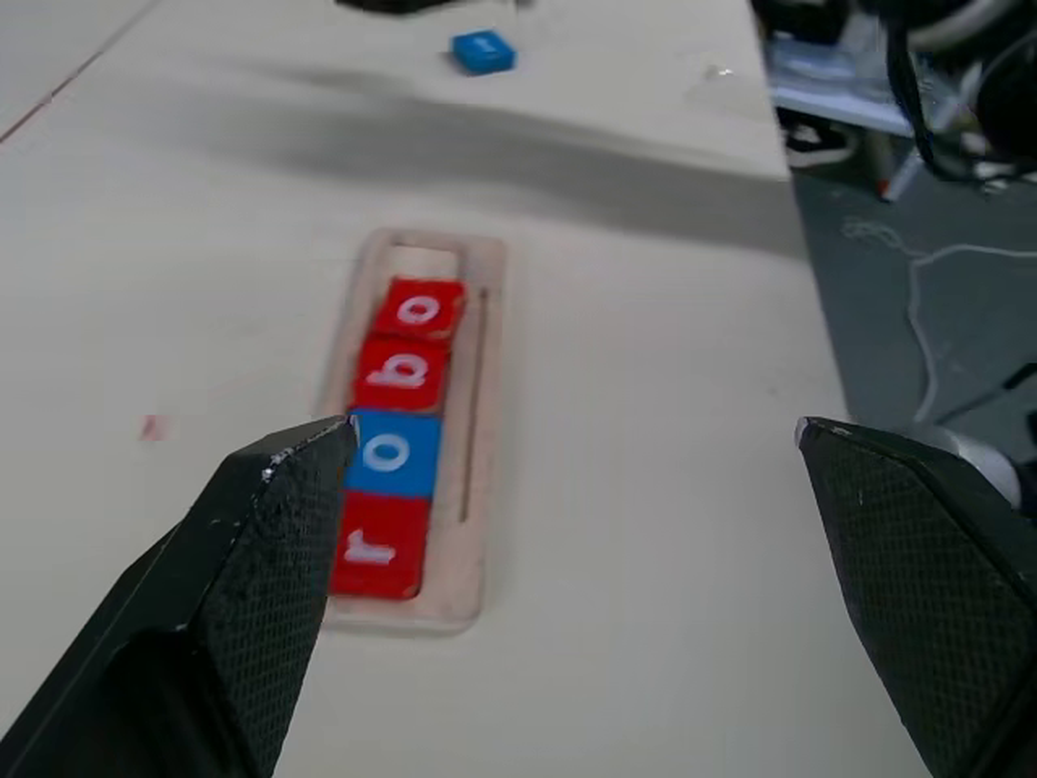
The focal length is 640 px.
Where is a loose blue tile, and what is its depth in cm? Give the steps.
Pixel: (482, 49)
Endpoints: (449, 56), (513, 48)
Span in the image = sqrt((513 - 449)^2 + (56 - 48)^2) = 64 px
Real span: about 3.7 cm
Distance from the camera = focal length * real span / span in the image = 640 * 3.7 / 64 = 37.0 cm
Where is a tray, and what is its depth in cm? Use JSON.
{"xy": [478, 537], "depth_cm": 19.8}
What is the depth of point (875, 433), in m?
0.088
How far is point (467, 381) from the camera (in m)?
0.231
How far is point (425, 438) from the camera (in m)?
0.210
